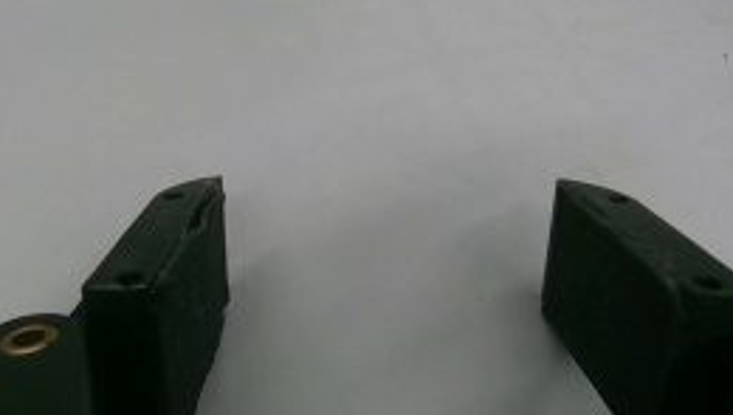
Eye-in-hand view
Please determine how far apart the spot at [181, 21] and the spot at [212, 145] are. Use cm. 3.7 cm.
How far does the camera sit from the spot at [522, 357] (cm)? 10.6 cm.
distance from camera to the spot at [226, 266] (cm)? 11.2 cm.
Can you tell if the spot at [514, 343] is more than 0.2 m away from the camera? No.
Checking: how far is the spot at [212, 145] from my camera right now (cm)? 12.4 cm.
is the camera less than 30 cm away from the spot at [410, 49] Yes.
